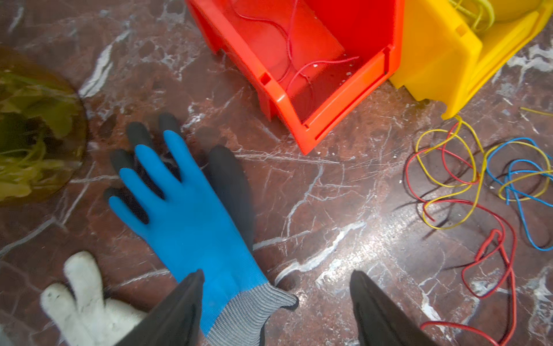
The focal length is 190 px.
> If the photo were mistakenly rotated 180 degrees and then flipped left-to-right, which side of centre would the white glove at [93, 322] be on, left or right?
Left.
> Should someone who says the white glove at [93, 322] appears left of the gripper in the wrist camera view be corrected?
No.
